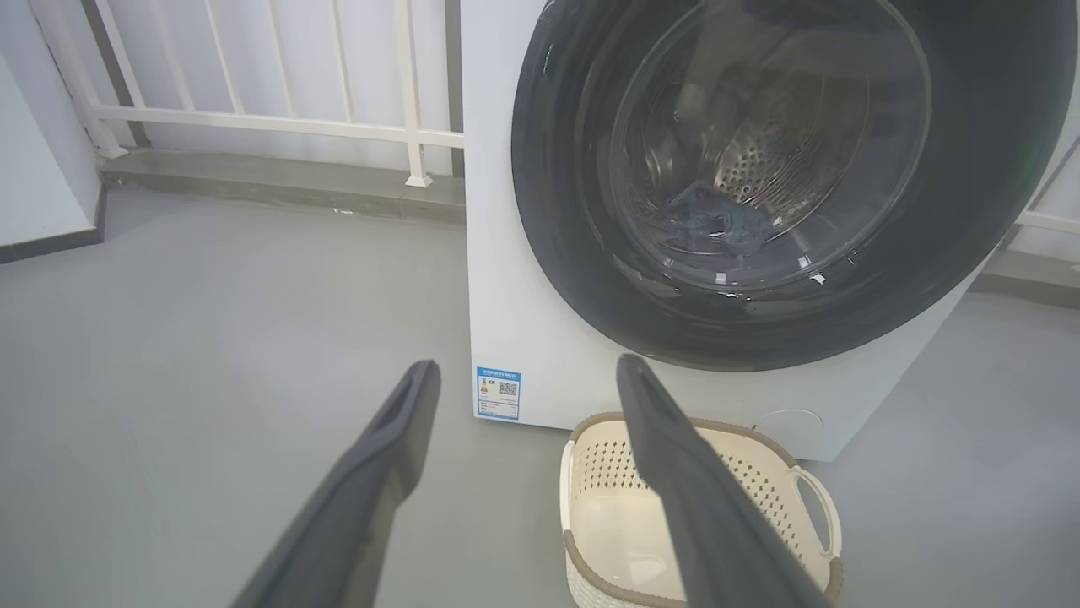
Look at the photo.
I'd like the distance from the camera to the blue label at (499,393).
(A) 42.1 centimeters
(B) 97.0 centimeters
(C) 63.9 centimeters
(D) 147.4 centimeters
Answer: (C) 63.9 centimeters
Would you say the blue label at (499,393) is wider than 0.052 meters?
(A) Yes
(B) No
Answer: (A) Yes
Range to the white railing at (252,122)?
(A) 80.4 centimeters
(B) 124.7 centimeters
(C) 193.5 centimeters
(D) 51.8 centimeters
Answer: (B) 124.7 centimeters
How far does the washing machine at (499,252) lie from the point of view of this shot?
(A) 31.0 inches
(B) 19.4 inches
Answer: (B) 19.4 inches
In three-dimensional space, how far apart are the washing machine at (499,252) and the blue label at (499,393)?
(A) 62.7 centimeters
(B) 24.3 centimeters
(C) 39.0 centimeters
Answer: (B) 24.3 centimeters
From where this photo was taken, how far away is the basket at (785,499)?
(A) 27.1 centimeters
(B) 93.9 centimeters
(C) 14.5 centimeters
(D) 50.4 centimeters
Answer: (D) 50.4 centimeters
